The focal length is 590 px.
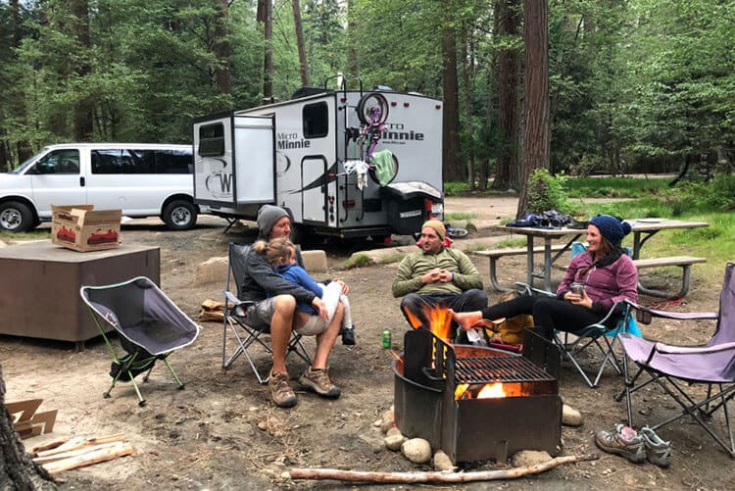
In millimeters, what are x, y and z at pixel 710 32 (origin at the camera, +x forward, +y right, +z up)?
(10203, 5919, 3664)

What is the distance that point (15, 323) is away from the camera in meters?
4.44

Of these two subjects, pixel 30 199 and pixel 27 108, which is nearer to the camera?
pixel 30 199

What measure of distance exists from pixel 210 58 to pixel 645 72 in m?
11.5

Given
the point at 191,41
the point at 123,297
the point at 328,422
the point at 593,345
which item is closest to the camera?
the point at 328,422

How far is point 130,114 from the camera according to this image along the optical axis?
1750 centimetres

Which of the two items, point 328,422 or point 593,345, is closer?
point 328,422

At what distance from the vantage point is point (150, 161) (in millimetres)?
11539

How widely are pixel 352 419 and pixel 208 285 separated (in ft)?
14.1

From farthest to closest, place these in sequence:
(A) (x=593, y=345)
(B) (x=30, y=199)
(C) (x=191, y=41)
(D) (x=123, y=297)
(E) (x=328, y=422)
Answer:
(C) (x=191, y=41) > (B) (x=30, y=199) > (A) (x=593, y=345) > (D) (x=123, y=297) > (E) (x=328, y=422)

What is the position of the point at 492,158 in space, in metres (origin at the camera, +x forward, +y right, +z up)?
(18.56, 3.92, 2.73)

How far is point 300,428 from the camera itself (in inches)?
122

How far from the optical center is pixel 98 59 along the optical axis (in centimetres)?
1597

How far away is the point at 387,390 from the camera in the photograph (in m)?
3.64

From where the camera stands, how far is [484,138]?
60.0ft

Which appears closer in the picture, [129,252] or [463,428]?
[463,428]

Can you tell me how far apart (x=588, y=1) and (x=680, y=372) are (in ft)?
47.8

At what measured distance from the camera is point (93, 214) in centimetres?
461

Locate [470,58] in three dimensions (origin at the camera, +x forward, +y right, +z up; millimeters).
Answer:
(23156, 4043, 7320)

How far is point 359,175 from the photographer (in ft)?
26.8

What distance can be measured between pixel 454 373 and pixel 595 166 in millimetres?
24857

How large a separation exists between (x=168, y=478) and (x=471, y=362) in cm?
151

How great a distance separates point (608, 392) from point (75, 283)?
3.66 metres
